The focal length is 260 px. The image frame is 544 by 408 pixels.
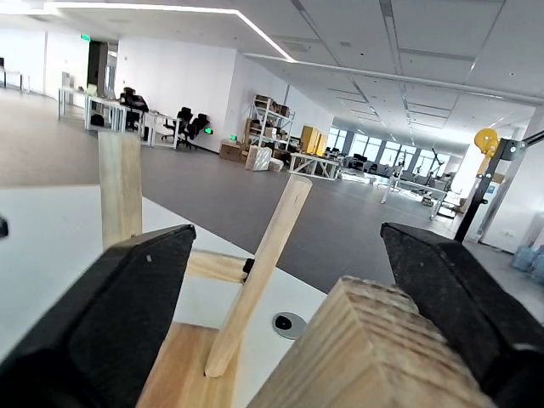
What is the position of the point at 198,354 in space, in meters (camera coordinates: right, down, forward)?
(-0.094, 0.163, 0.306)

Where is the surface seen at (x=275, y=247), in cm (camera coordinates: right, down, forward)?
(-0.2, 2.6, 21.3)

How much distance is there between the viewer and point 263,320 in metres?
0.391

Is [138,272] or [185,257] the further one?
[185,257]

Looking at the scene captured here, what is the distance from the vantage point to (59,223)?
0.513 m

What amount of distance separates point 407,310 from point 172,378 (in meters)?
0.286

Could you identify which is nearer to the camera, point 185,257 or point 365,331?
point 365,331

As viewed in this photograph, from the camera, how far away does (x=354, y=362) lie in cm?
6.1

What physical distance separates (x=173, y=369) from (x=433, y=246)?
11.99 inches

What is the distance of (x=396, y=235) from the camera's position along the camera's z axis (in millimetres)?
90

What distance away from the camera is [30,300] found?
325 millimetres

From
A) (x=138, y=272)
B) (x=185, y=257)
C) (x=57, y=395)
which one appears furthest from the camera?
(x=185, y=257)

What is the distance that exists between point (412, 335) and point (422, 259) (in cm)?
2.1

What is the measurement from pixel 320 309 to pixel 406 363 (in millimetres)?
33

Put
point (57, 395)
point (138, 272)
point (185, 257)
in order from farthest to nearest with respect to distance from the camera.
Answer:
point (185, 257) > point (138, 272) > point (57, 395)

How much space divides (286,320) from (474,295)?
0.376 m

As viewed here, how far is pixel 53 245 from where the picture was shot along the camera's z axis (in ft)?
1.464

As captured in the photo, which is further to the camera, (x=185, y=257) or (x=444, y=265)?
(x=185, y=257)

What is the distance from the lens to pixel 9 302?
0.314 metres

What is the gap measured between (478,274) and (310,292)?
1.469ft

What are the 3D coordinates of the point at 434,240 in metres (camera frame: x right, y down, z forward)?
(0.044, 0.007, 0.073)

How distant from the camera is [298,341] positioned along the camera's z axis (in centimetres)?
9.0

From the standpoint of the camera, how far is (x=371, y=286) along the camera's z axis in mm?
83
